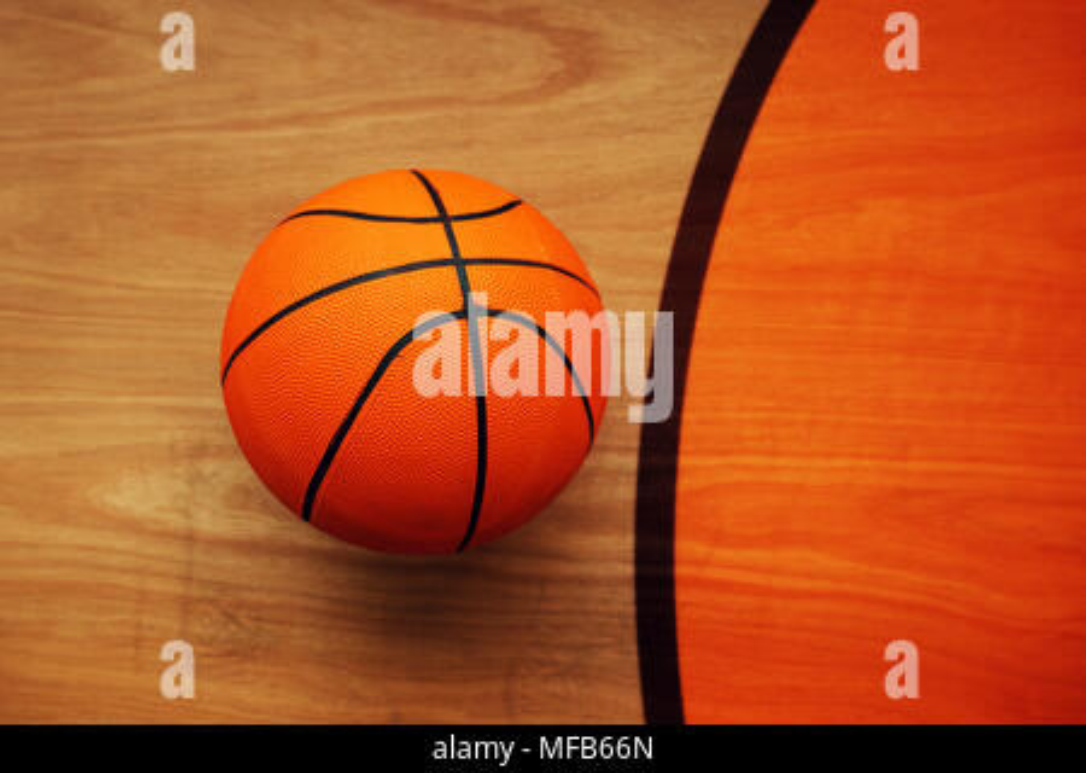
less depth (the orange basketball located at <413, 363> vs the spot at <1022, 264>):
the orange basketball located at <413, 363>
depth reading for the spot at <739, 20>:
0.90 m
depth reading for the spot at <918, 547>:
0.89 m
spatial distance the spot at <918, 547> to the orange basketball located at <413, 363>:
0.48 m
